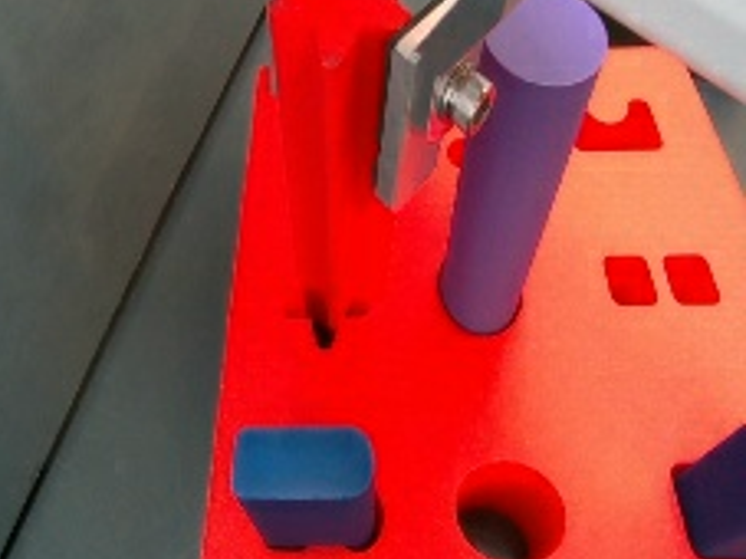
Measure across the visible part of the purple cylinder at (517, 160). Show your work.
Actual size ≈ 2.7 cm
Opposite edges: (470, 144), (561, 175)
Size in pixels = sqrt((561 - 470)^2 + (175 - 144)^2) = 96 px
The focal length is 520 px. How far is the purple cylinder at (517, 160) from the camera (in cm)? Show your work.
Depth = focal length * actual size / size in pixels = 520 * 2.7 / 96 = 14.6 cm
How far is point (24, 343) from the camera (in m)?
0.248
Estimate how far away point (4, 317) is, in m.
0.244
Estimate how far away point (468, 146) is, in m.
0.164
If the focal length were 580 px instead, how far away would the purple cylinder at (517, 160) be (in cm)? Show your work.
Depth = focal length * actual size / size in pixels = 580 * 2.7 / 96 = 16.3 cm
